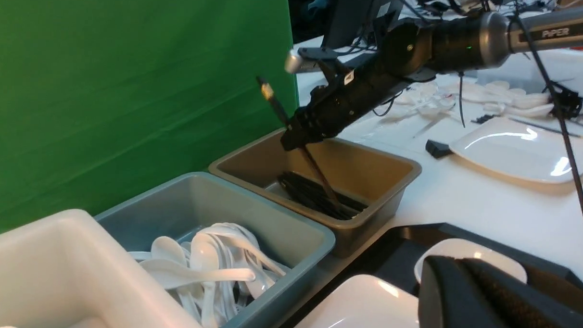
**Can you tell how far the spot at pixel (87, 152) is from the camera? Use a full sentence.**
Measured from the camera, the spot at pixel (87, 152) is 60.1 cm away.

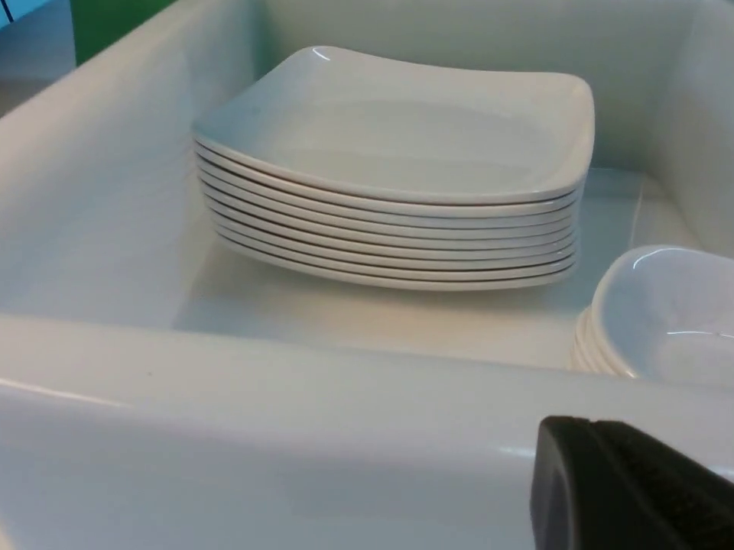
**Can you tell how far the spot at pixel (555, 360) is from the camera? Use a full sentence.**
Measured from the camera, the spot at pixel (555, 360) is 38.3 cm away.

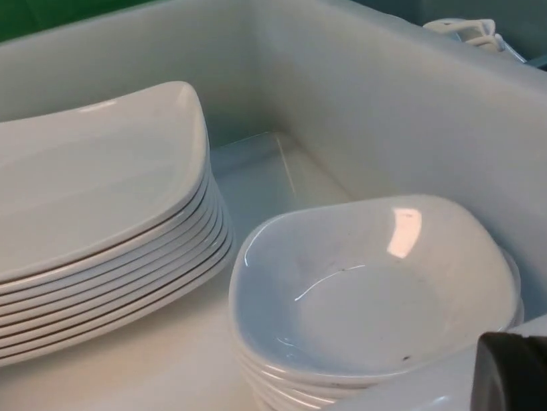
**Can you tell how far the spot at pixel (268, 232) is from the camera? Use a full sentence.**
Measured from the camera, the spot at pixel (268, 232) is 30.8 cm away.

